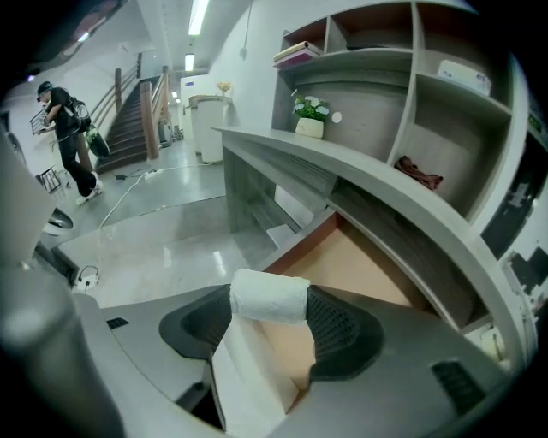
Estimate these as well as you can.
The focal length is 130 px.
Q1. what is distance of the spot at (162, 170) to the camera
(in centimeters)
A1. 107.8 cm

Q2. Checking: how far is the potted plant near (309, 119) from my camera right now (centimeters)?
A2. 43.4 cm

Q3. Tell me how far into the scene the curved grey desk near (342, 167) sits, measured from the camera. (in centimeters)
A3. 8.2 cm

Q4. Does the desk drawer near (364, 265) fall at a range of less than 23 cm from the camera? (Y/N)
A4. Y

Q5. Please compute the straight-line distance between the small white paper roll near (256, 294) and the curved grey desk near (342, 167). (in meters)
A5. 0.111 m

